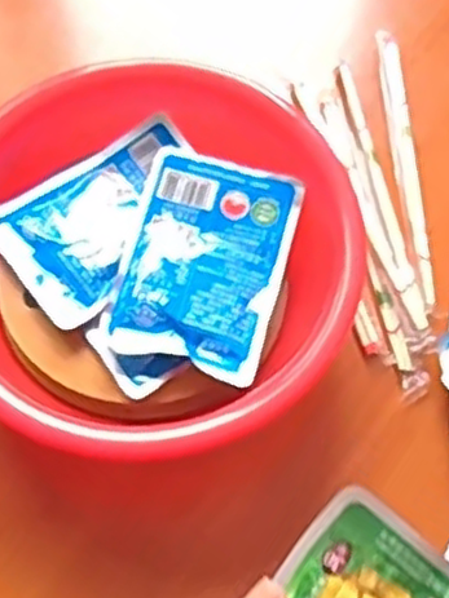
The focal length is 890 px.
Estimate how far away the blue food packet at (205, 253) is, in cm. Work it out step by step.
Opposite edges: (265, 171), (208, 377)
Real span ≈ 11.8 cm
Span in pixels = √((265 - 208)² + (377 - 171)²) = 214 px
Depth = focal length · real span / span in pixels = 890 · 11.8 / 214 = 49.1 cm
